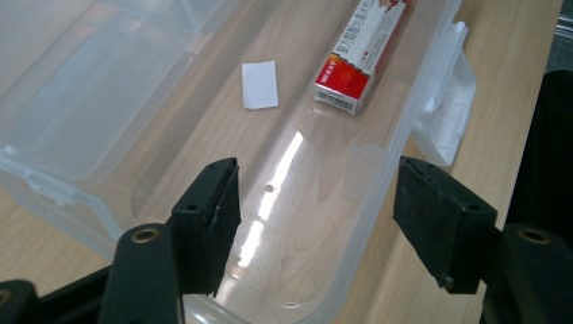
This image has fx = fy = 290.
Of the point at [525, 253] and the point at [400, 284], is the latter farther from the camera?
(a) Yes
(b) No
Answer: a
Tell me the distance between the point at [525, 253] and the point at [43, 181].
(a) 574 millimeters
(b) 333 millimeters
Answer: b
Range to the point at [112, 228]?
(a) 237 millimeters
(b) 117 millimeters
(c) 479 millimeters
Answer: a
